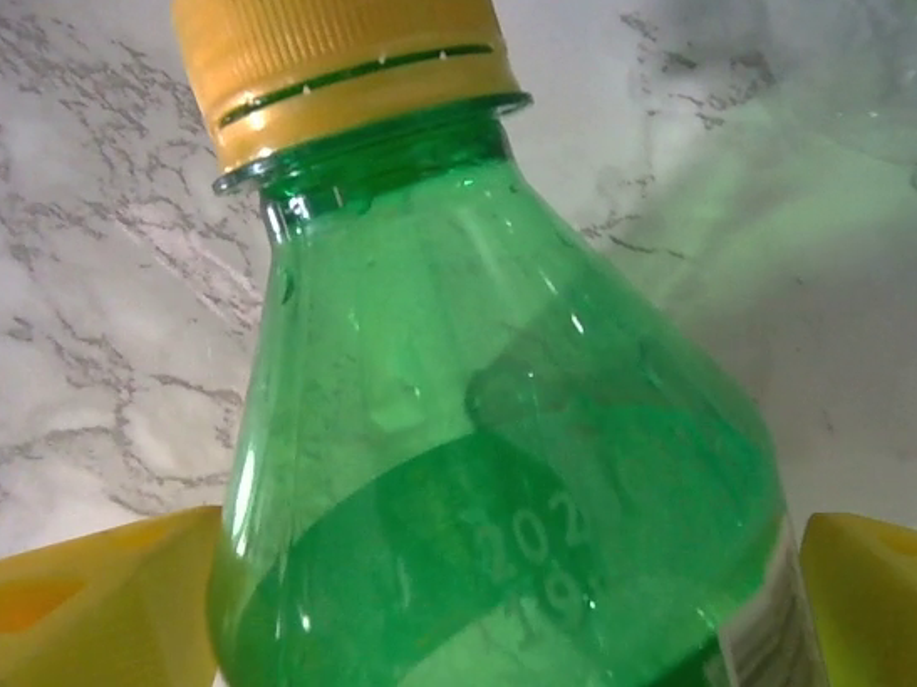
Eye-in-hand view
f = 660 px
### If a robot wrongly reported which side of the yellow cap seen at (341, 27) the green bottle seen at (483, 453) is on, what did it report, right or left?
left

### If the image is read out row by row starting from the top, is the yellow cap seen at (341, 27) reached after the green bottle seen at (483, 453)?
no

### If I drag the yellow cap seen at (341, 27) straight away from the green bottle seen at (483, 453), which way does it move in the image, left or right?
left

